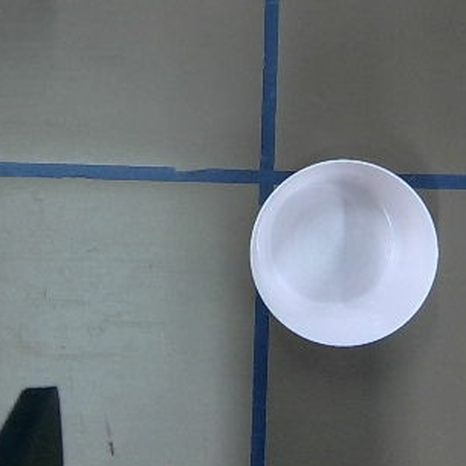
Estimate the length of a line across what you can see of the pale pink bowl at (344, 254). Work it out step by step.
True size: about 12.2 cm
Edges: (277, 320), (410, 187)
Apparent size = sqrt((410 - 277)^2 + (320 - 187)^2) = 188 px
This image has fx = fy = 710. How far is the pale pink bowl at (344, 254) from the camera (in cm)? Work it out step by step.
Depth = focal length * true size / apparent size = 710 * 12.2 / 188 = 46.1 cm
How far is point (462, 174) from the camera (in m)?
0.50
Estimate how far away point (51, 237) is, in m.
0.49
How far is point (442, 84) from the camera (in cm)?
49.3
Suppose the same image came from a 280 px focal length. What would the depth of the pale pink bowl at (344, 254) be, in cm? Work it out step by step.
Depth = focal length * true size / apparent size = 280 * 12.2 / 188 = 18.2 cm
